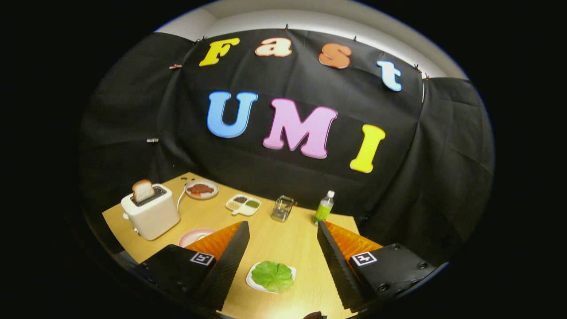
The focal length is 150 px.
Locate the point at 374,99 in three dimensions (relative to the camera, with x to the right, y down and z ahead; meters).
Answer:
(0.474, -0.412, 0.610)

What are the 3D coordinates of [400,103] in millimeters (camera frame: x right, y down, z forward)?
(664, -415, 584)

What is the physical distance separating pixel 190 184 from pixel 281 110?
713 mm

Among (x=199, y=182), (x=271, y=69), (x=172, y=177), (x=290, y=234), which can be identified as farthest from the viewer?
(x=172, y=177)

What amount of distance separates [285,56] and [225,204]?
0.98 metres

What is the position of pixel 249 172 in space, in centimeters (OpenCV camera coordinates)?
(-22.6, 4.7, 84.3)

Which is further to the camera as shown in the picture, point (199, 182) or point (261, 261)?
point (199, 182)

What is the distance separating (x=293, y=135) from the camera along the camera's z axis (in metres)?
0.74

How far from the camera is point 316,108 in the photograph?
2.215 ft

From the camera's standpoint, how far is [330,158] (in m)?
0.76

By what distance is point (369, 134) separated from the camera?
0.69m

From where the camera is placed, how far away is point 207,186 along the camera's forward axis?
2.500 feet

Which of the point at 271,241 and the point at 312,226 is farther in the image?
the point at 312,226

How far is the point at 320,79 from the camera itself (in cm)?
61.7

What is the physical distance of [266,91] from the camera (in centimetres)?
67.4

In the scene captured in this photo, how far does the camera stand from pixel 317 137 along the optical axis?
2.377 feet

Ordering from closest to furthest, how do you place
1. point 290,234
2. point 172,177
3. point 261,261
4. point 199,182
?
point 261,261, point 290,234, point 199,182, point 172,177

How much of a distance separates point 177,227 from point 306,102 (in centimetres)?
88.9

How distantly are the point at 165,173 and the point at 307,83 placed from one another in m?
1.26

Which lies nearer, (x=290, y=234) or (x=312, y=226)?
(x=290, y=234)

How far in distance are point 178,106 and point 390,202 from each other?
1645 mm

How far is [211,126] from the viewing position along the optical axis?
77.4 cm

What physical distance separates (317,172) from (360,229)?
0.65 m
